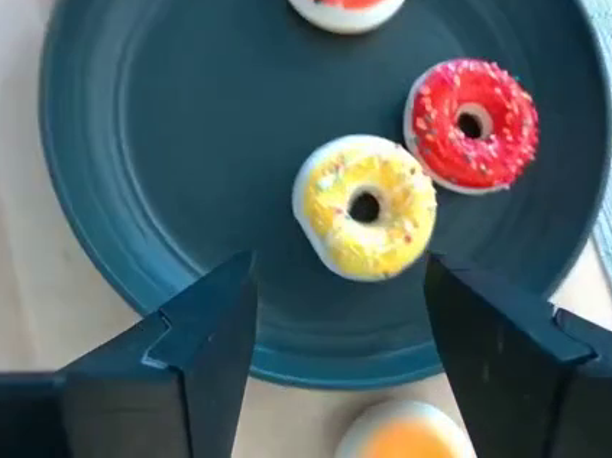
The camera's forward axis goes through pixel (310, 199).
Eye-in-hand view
Give me the signed offset of the yellow donut from the camera along each of the axes x forward, y left, z up, in centimetres.
(15.5, -1.8, 0.4)
